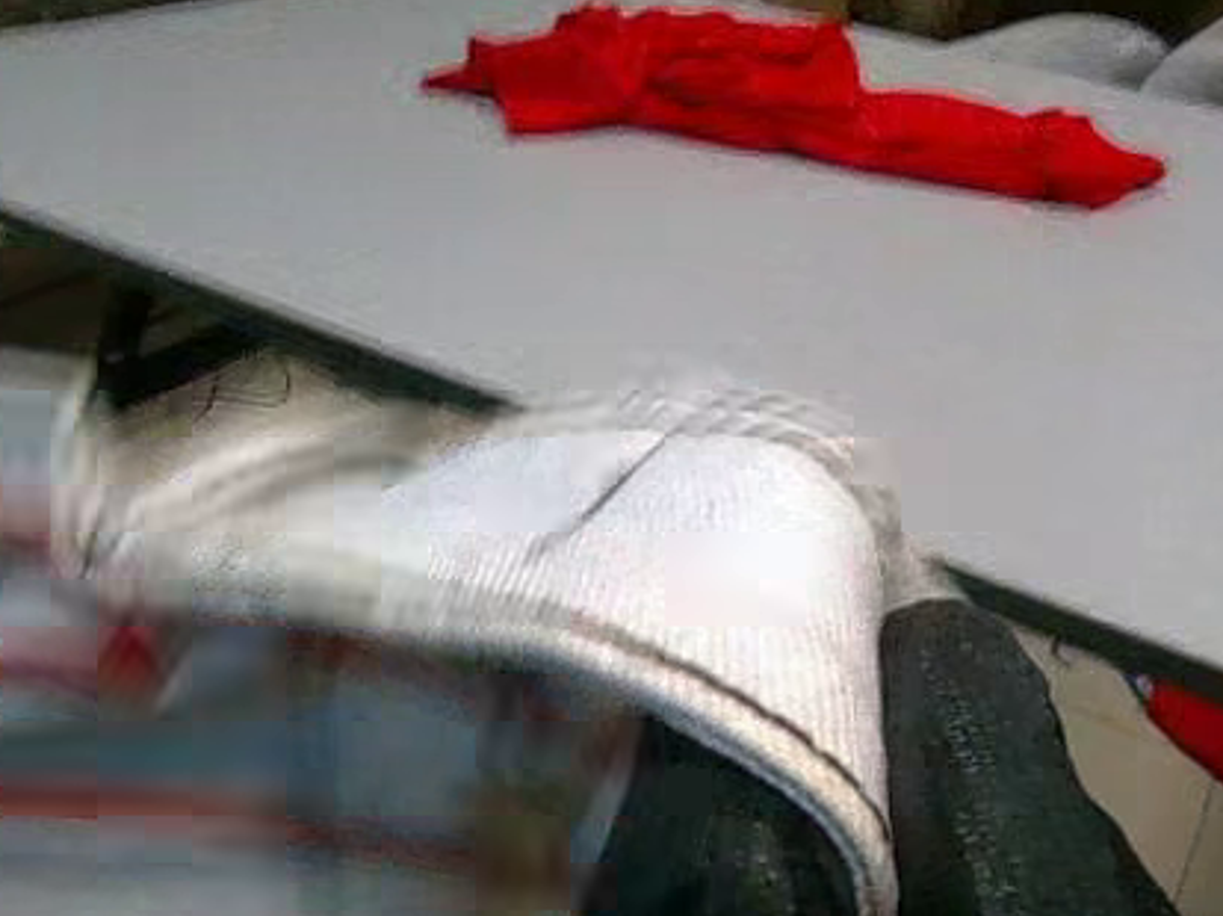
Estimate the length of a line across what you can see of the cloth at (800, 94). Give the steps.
True span: about 38.0 cm
Edges: (469, 51), (1099, 133)
Span in the image = sqrt((1099 - 469)^2 + (133 - 51)^2) = 635 px
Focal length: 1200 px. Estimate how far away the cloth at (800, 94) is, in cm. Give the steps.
Depth = focal length * true span / span in the image = 1200 * 38.0 / 635 = 71.8 cm
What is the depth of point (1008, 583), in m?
0.36
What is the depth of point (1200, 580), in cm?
37.2
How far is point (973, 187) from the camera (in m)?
0.67
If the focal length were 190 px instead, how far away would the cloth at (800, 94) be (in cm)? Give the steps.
Depth = focal length * true span / span in the image = 190 * 38.0 / 635 = 11.4 cm
